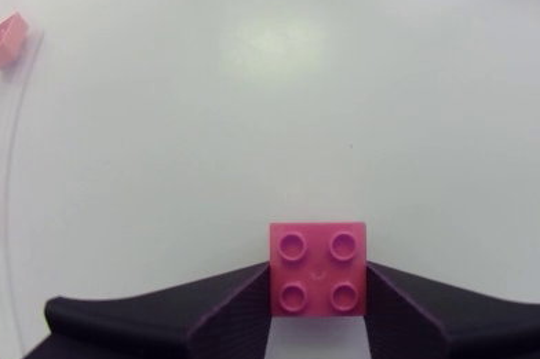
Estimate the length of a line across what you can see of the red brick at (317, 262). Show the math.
Real span ≈ 3.0 cm
Edges: (317, 223), (317, 315)
Apparent span = 315 - 223 = 92 px
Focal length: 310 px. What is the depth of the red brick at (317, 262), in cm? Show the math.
Depth = focal length * real span / apparent span = 310 * 3.0 / 92 = 10.1 cm
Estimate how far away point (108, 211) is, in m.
0.121
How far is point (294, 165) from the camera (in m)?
0.131
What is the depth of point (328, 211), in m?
0.129
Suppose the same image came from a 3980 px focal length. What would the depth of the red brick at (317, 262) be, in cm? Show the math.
Depth = focal length * real span / apparent span = 3980 * 3.0 / 92 = 129.8 cm
